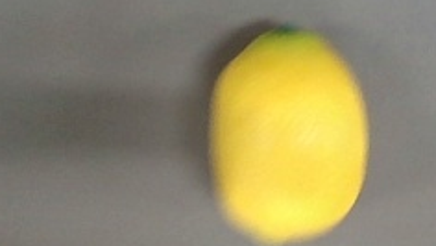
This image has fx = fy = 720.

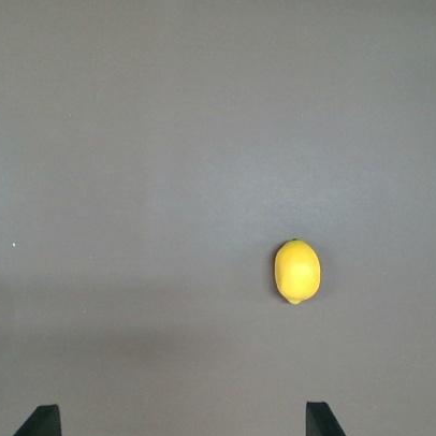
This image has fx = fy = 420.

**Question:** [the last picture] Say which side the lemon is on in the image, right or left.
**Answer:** right

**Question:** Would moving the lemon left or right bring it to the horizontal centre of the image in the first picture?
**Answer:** left

